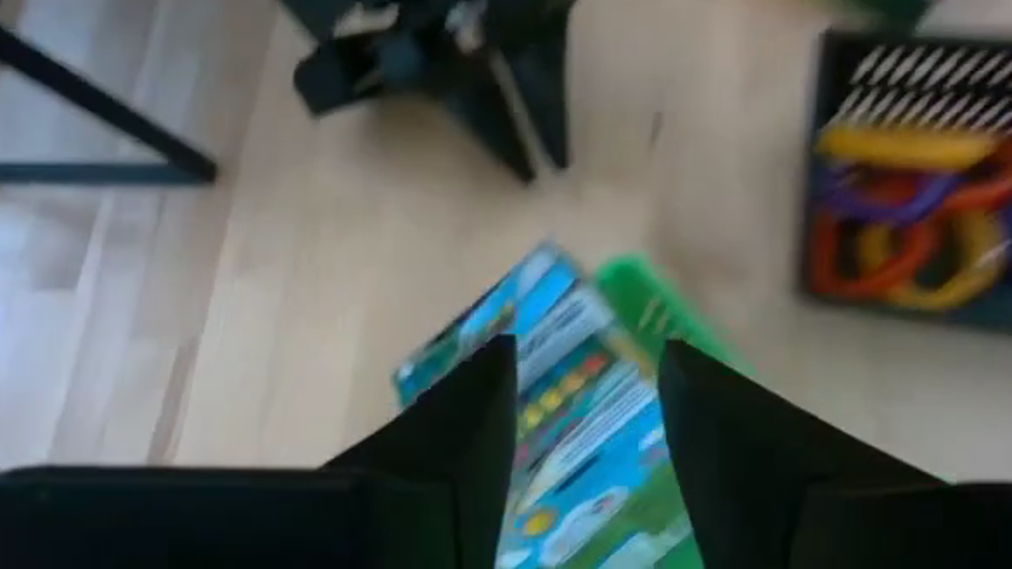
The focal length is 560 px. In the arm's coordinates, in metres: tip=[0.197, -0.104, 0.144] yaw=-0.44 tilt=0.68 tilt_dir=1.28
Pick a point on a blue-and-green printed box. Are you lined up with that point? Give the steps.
Blue-and-green printed box: pixel (552, 386)
Where the gripper would land if it went straight down: (591, 392)
Error right in the image ≈ -0.011 m
Error up in the image ≈ 0.002 m
Image right, in the arm's axes = (cos(yaw), sin(yaw)) = (cos(-0.44), sin(-0.44)) = (0.905, -0.426)
Image up, in the arm's axes = (-sin(yaw), cos(yaw)) = (0.426, 0.905)
Move = error right × image right + error up × image up = -0.011 × (0.905, -0.426) + 0.002 × (0.426, 0.905) = (-0.009, 0.006) m
New position = tip + move = (0.197, -0.104) + (-0.009, 0.006) = (0.188, -0.098) m
Length of the move = √((-0.009)² + 0.006²) = 0.011 m
Lined up (within 0.02 m)? 0.011 < 0.02, so yes
